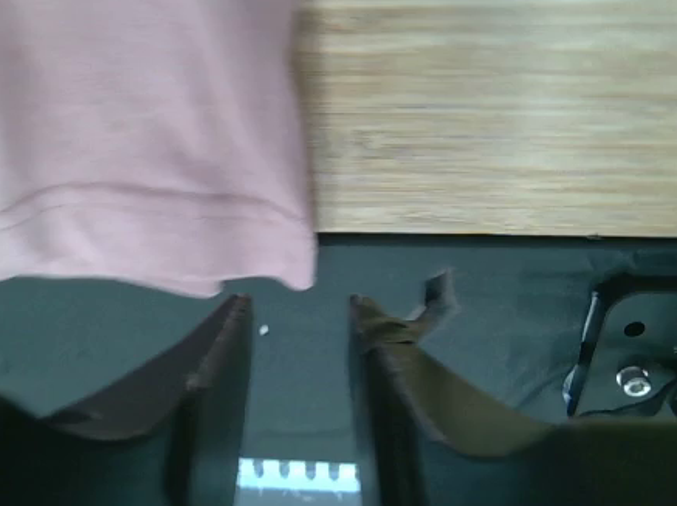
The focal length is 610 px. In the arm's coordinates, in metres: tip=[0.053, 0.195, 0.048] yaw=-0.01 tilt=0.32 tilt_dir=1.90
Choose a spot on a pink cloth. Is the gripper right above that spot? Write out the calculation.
Pink cloth: at (53, 87)
Where the gripper would land: (314, 233)
Gap right in the picture ≈ -0.070 m
Gap up in the picture ≈ 0.042 m
Picture right, in the arm's axes = (cos(yaw), sin(yaw)) = (cos(-0.01), sin(-0.01)) = (1.000, -0.010)
Picture up, in the arm's axes = (-sin(yaw), cos(yaw)) = (0.010, 1.000)
Move = gap right × picture right + gap up × picture up = -0.070 × (1.000, -0.010) + 0.042 × (0.010, 1.000) = (-0.070, 0.043) m
Target = tip + move = (0.053, 0.195) + (-0.070, 0.043) = (-0.017, 0.238) m
Distance to move = √((-0.070)² + 0.043²) = 0.082 m
Lined up (within 0.02 m)? 0.082 ≥ 0.02, so no
